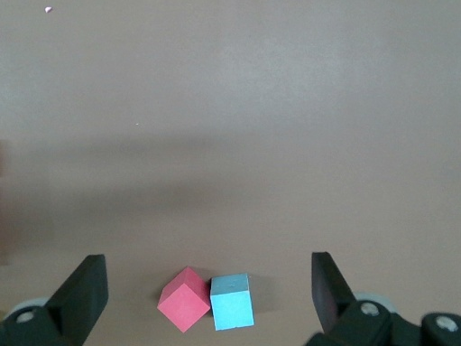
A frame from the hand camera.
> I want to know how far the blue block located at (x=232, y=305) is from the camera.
Its depth is about 21.5in.
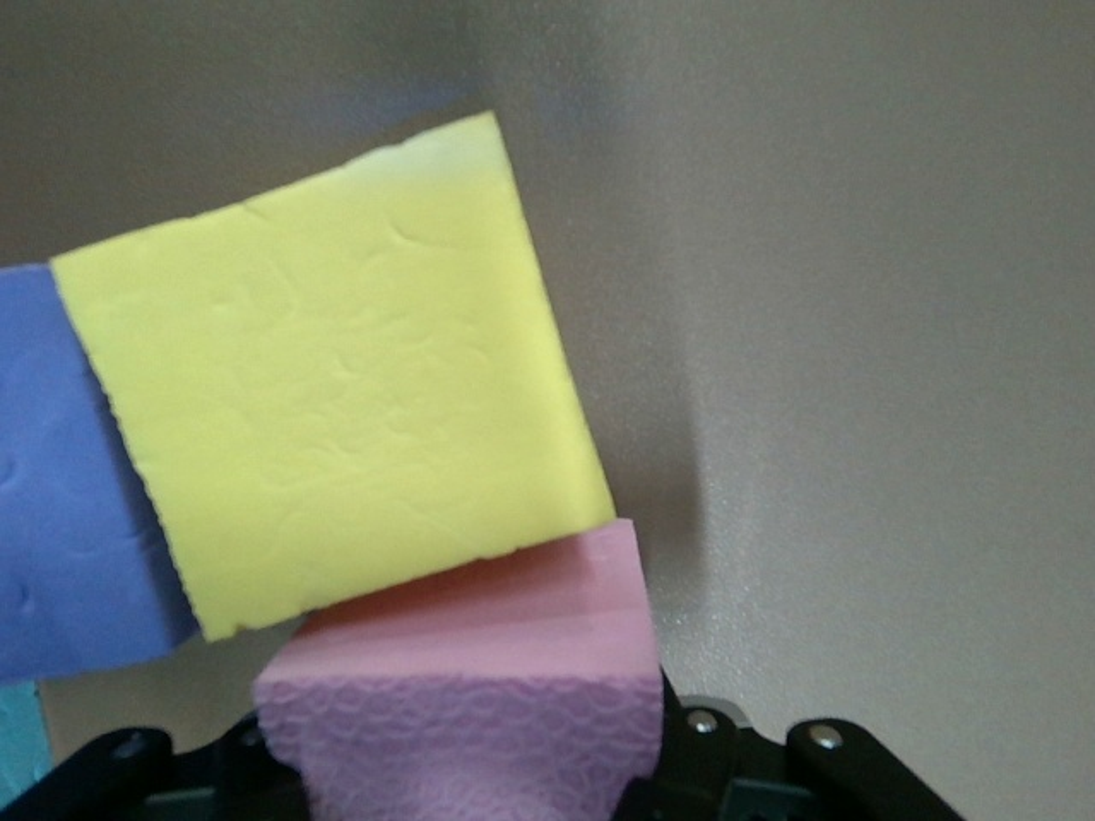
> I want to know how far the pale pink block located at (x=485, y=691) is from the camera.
Its depth is about 3.7in.
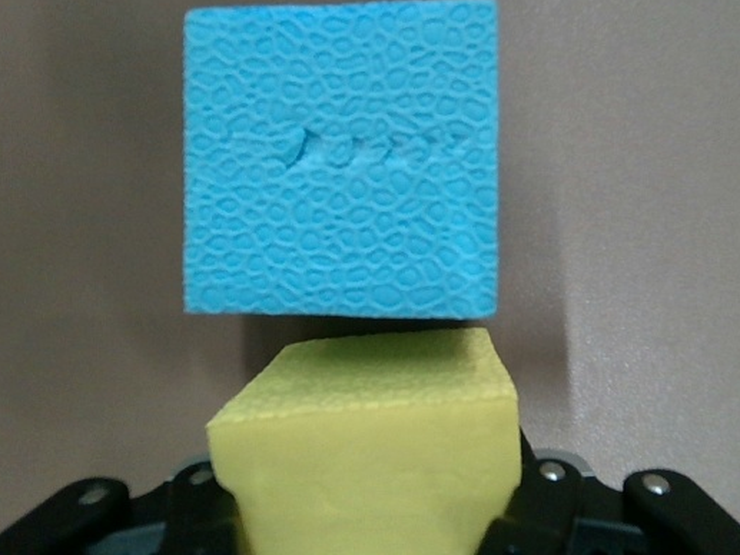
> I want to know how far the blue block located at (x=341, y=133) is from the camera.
Its depth is about 3.9in.
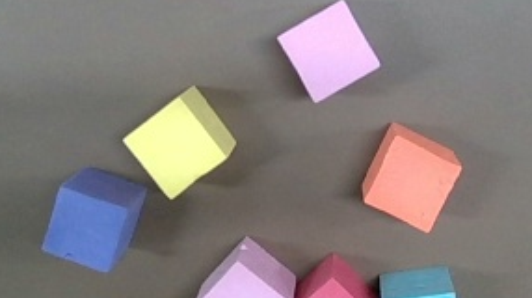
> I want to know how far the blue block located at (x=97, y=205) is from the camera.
Its depth is about 23.0in.
